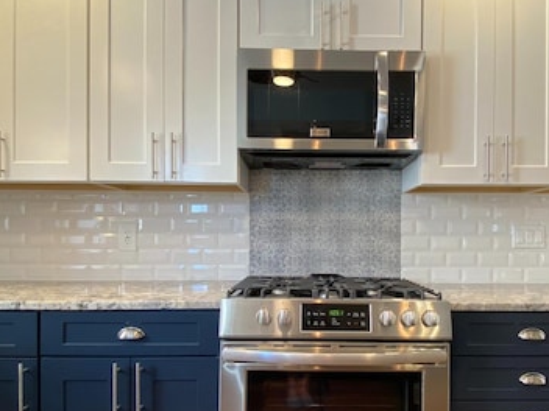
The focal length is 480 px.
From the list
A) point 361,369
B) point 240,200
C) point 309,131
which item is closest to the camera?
point 361,369

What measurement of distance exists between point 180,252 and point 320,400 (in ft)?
3.65

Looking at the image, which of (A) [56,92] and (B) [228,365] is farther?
(A) [56,92]

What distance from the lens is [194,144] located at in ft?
7.01

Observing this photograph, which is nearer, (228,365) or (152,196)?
(228,365)

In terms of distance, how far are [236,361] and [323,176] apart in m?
1.12

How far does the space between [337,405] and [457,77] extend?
1.47 meters

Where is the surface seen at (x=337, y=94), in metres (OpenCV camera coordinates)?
(0.27, -0.46, 2.05)

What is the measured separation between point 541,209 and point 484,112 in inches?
27.8

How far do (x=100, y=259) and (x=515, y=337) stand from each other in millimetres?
1930

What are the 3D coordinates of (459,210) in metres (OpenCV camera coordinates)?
(0.96, 0.03, 2.42)

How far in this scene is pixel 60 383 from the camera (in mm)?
1742

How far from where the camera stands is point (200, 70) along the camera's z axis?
2.15m

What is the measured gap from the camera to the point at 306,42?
212 centimetres

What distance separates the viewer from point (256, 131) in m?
2.07

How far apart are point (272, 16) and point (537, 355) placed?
1738 mm

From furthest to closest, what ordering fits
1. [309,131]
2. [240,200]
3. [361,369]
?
1. [240,200]
2. [309,131]
3. [361,369]

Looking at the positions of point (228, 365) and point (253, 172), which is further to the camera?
point (253, 172)

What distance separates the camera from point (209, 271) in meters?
2.43

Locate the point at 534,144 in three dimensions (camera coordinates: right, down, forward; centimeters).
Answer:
(115, -27, 208)

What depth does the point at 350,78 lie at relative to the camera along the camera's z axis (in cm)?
205

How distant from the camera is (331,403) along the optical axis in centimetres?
165

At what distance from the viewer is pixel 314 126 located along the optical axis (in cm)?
203
